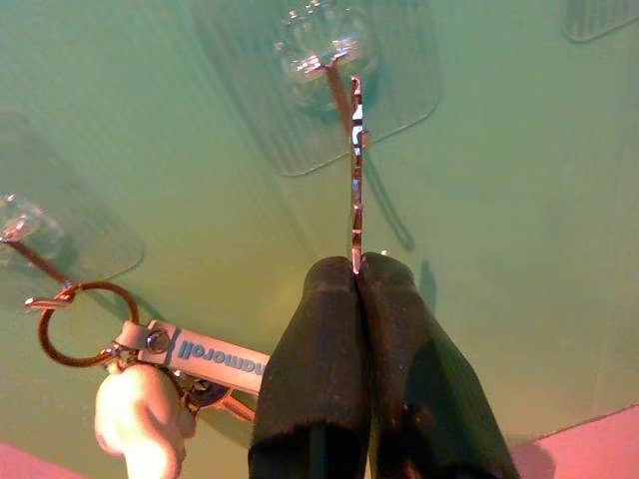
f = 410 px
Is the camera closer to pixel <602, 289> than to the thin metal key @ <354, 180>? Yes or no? No.
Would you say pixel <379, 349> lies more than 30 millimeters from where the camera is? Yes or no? Yes.
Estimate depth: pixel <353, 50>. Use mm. 103 millimeters.
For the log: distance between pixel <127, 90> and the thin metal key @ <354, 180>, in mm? 63 millimeters.
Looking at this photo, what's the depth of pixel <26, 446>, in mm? 170 millimeters.
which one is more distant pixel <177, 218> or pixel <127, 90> Pixel <177, 218>.
